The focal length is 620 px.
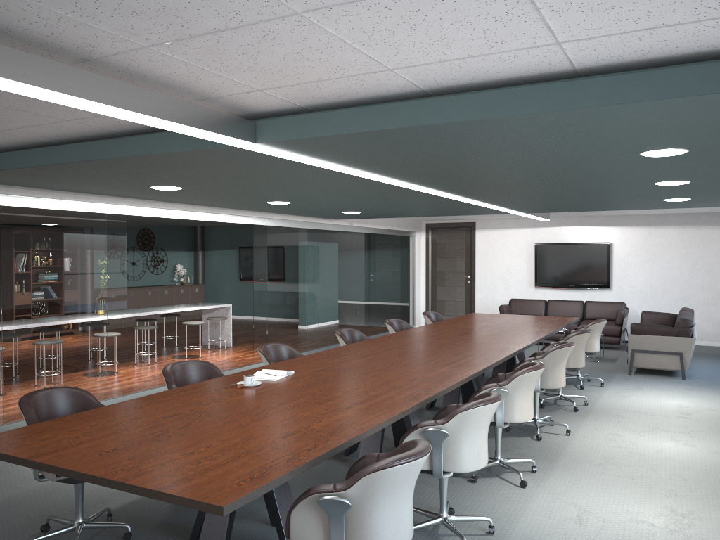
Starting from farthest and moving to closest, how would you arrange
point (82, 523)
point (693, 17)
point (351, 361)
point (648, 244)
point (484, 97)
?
point (648, 244), point (351, 361), point (82, 523), point (484, 97), point (693, 17)

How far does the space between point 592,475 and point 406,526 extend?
238cm

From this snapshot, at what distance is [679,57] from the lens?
7.51 ft

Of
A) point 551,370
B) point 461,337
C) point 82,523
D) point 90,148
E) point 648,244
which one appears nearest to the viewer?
point 82,523

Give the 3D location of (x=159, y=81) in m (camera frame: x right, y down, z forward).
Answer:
(-0.84, -0.79, 2.60)

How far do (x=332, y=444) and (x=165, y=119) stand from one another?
4.95 ft

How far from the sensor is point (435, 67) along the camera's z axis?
2416mm

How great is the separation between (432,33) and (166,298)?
12827 millimetres

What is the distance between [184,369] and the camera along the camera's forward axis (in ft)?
13.6

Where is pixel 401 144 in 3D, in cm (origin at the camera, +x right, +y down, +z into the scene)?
(21, -64, 317)

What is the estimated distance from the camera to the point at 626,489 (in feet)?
12.9

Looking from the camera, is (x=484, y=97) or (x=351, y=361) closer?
(x=484, y=97)

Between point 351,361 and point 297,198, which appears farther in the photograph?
point 297,198

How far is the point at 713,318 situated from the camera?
10234mm

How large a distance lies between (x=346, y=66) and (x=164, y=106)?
80cm

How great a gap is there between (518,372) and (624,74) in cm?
213

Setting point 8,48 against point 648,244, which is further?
point 648,244

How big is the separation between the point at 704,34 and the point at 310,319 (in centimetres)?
749

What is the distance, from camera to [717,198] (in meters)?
6.11

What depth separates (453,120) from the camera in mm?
2648

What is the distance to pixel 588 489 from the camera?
3925 millimetres

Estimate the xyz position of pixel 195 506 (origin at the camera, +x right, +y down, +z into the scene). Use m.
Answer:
(-0.51, 0.73, 1.93)

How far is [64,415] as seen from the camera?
3.32 metres
